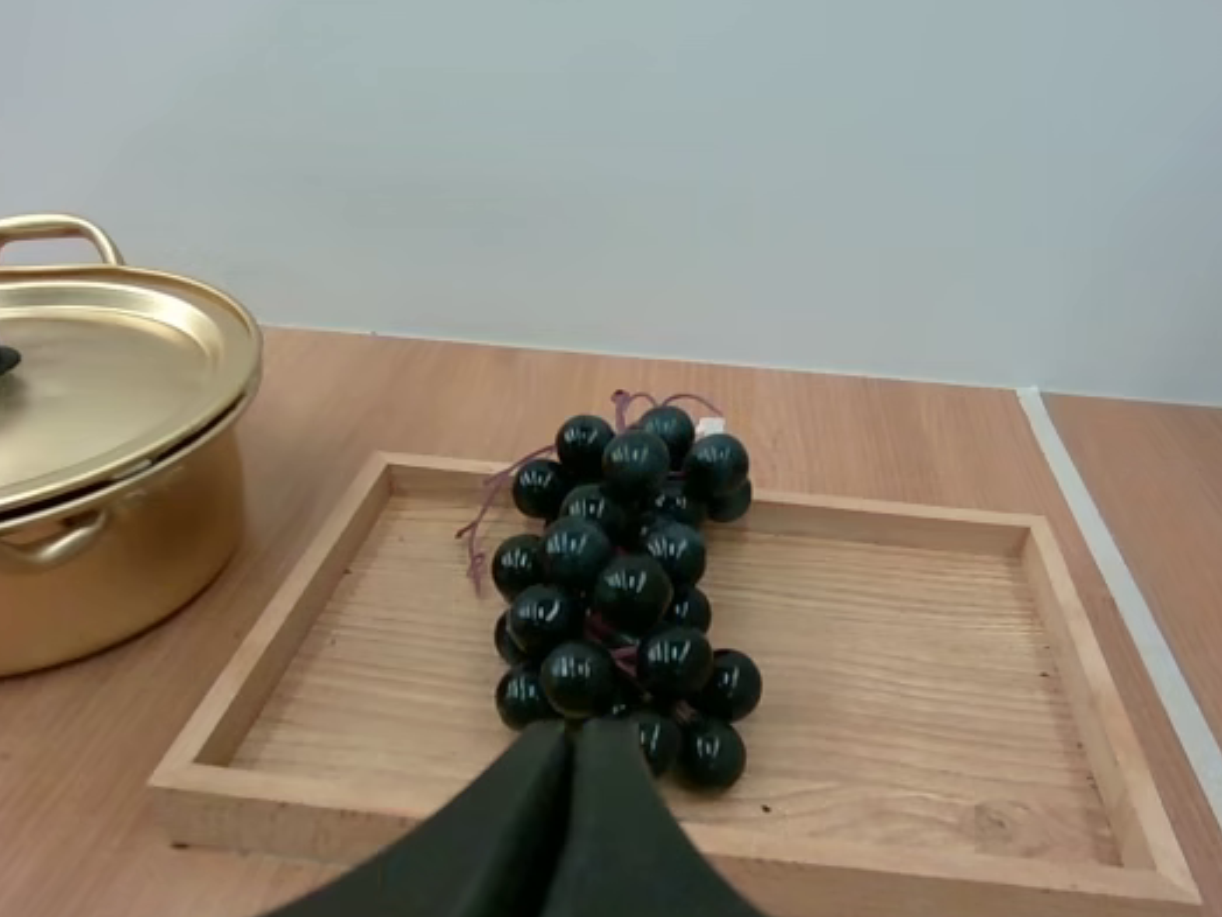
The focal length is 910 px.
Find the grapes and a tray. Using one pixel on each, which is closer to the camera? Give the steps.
Grapes: pixel (619, 593), depth ≈ 24.9 cm
Tray: pixel (864, 878), depth ≈ 22.1 cm
Comparison: 22.1 < 24.9
Closer: tray
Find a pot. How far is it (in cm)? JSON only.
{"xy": [73, 460], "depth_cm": 25.5}
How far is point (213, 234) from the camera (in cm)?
46.3
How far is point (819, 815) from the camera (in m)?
0.25
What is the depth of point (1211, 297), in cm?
44.0
